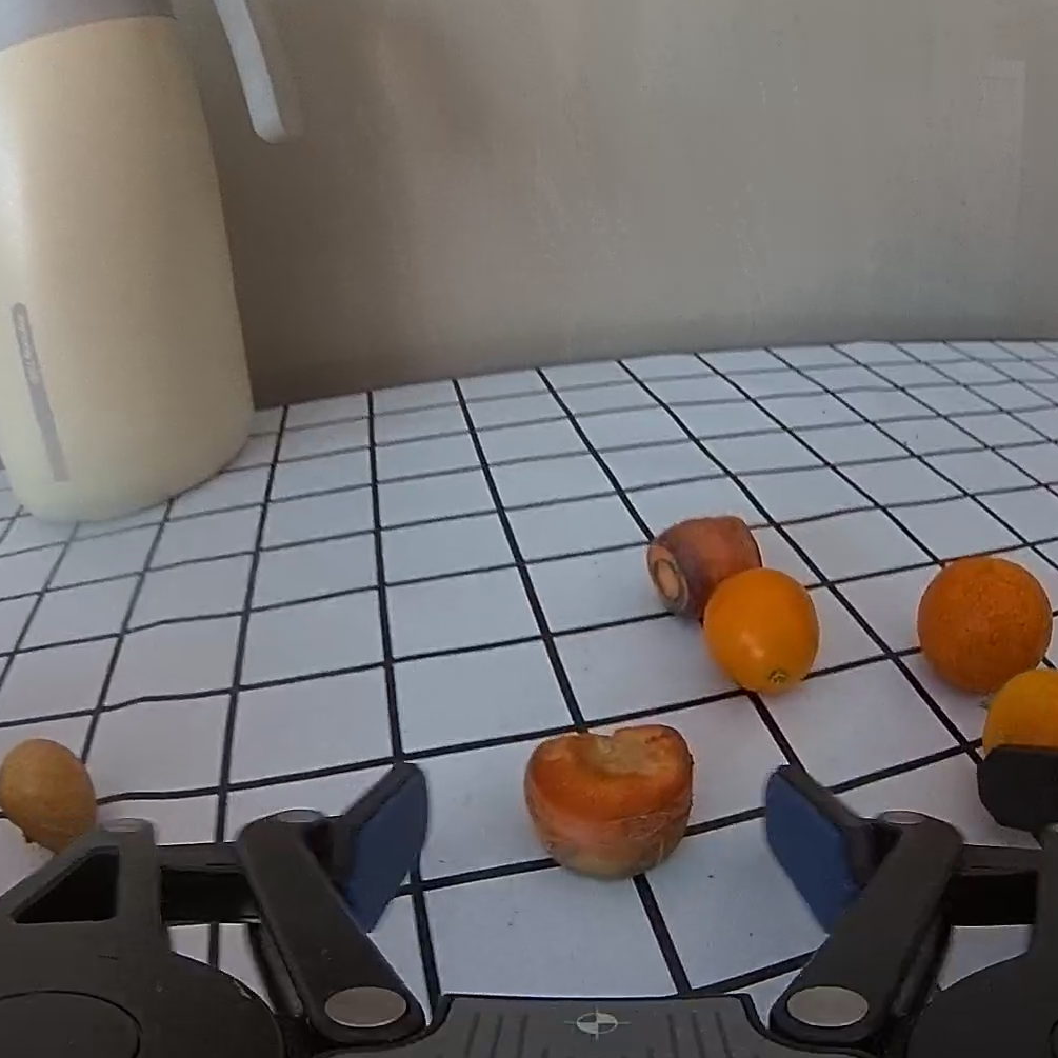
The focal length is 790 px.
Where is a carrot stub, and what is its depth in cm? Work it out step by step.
Location: (610, 798)
Edges: (529, 813), (693, 795)
Size in the image = sqrt((693 - 529)**2 + (813 - 795)**2) = 165 px
Actual size ~ 3.4 cm
Depth = focal length * actual size / size in the image = 790 * 3.4 / 165 = 16.3 cm
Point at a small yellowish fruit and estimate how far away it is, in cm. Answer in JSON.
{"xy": [46, 793], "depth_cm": 15.1}
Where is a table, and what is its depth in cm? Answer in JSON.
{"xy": [967, 453], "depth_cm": 34.6}
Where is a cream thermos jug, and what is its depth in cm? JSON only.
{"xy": [99, 221], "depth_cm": 24.4}
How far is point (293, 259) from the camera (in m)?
0.396
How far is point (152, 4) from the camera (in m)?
0.221
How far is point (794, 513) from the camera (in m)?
0.295
